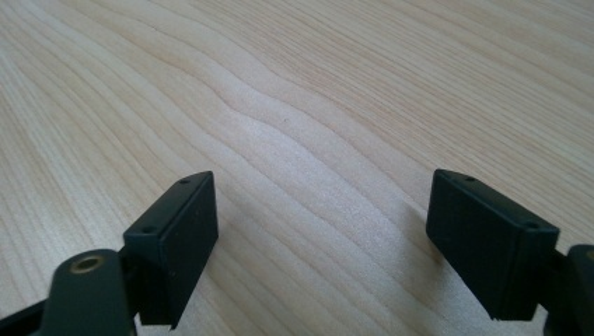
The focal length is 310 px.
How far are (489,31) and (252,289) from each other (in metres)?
0.169

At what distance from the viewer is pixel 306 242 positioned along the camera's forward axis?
0.335ft

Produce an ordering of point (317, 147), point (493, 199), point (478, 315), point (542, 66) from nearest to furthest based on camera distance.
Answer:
1. point (493, 199)
2. point (478, 315)
3. point (317, 147)
4. point (542, 66)

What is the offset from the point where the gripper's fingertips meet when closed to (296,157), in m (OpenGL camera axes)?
(-0.009, 0.011, -0.006)

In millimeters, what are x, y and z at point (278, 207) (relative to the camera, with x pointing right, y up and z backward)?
(-7, -14, -108)

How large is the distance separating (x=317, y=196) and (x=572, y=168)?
0.324 feet

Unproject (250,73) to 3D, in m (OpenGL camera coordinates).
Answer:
(-0.022, 0.044, -0.141)

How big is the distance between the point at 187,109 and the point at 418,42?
0.117 m

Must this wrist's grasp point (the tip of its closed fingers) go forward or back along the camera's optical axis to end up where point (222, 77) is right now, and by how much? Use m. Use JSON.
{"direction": "forward", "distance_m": 0.027}

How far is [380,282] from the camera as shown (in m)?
0.096

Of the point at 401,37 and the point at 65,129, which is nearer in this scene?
the point at 65,129

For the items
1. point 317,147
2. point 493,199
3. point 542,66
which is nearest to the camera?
point 493,199

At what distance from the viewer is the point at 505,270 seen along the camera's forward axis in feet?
0.205

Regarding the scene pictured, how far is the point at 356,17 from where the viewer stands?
16.2 cm

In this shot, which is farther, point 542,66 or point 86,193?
point 542,66

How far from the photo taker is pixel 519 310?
0.207ft

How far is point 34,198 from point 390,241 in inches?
5.03

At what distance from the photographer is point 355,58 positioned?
0.481 feet

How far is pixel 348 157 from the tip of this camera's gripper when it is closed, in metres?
0.017

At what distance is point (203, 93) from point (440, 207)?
106 mm

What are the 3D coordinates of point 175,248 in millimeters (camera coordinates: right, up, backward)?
(-26, -17, -65)

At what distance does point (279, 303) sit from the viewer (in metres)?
0.093

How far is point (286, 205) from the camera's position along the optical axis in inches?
4.28

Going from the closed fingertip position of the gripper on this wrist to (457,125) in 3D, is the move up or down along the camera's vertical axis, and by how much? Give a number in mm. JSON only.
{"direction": "up", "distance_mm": 24}

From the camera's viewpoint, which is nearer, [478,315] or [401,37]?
[478,315]

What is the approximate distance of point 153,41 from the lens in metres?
0.152

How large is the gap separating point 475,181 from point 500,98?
76 millimetres
